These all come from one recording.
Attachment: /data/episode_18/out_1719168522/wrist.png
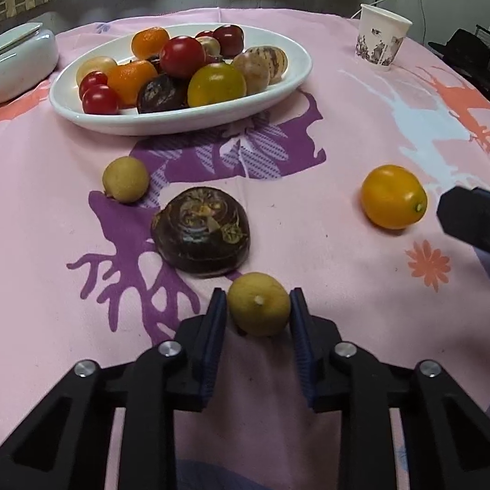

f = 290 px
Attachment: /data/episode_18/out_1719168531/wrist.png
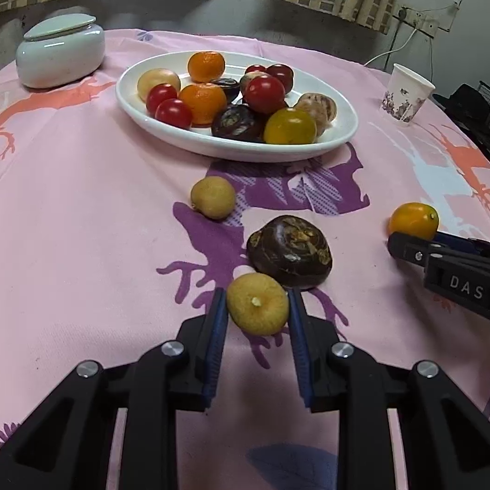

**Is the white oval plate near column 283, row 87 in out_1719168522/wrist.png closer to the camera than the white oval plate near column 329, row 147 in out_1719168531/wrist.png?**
yes

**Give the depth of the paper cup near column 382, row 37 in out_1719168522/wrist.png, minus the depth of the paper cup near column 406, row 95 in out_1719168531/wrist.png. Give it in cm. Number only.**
-6.4

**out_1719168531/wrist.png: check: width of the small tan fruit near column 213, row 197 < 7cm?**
yes

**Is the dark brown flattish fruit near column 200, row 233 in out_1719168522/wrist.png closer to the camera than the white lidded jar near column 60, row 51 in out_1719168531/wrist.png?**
yes

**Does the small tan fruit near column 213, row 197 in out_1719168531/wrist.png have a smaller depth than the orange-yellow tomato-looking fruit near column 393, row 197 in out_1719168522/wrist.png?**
no

